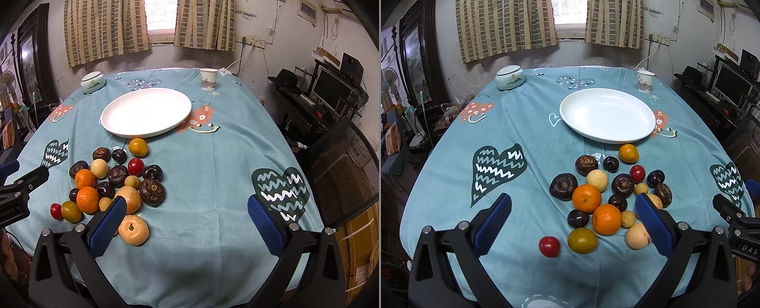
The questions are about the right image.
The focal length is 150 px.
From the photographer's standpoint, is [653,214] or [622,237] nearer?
[653,214]

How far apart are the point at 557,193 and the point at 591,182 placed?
5.5 centimetres

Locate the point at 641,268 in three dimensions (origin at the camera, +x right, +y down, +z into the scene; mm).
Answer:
(100, 164, 152)

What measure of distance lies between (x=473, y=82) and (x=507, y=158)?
133.7 cm

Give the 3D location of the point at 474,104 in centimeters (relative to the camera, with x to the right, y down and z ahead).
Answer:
(-37.7, -19.2, 48.4)

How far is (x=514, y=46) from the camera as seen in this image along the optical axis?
2.835 ft

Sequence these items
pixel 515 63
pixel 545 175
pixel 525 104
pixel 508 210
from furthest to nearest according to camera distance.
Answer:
pixel 515 63 > pixel 525 104 > pixel 545 175 > pixel 508 210

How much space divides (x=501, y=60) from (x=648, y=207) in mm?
1416

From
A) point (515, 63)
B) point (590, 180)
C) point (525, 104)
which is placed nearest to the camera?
point (590, 180)

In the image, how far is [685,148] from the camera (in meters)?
0.304

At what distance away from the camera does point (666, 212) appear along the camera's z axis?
7.6cm

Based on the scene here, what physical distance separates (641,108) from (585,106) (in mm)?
169

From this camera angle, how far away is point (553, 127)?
0.374 metres

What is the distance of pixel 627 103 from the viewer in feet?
1.399

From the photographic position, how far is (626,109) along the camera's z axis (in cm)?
41.5

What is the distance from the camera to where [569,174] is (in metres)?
0.258

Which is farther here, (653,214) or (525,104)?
(525,104)

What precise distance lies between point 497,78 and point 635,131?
571 millimetres

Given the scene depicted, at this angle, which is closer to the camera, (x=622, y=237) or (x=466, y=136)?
(x=622, y=237)

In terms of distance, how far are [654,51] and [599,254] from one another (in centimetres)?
144.6

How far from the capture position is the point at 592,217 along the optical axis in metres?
0.198

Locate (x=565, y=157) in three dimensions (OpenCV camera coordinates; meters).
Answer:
(-0.009, 0.007, 0.308)

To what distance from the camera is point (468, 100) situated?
100.1 centimetres
